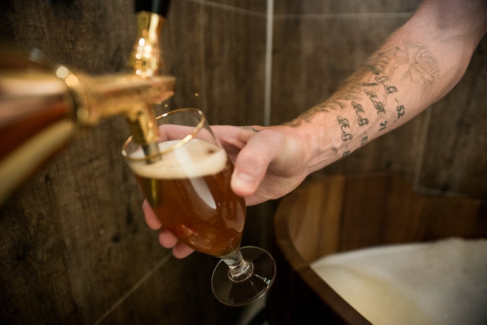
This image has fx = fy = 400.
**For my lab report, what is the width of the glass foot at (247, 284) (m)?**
0.069 m

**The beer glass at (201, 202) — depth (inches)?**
12.1 in

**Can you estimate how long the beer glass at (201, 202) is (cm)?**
16.7 cm

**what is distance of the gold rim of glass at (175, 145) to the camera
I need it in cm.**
28.1 cm

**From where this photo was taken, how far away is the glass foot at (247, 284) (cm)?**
39.5 cm

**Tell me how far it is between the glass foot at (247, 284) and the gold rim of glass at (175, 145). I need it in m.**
0.183 m

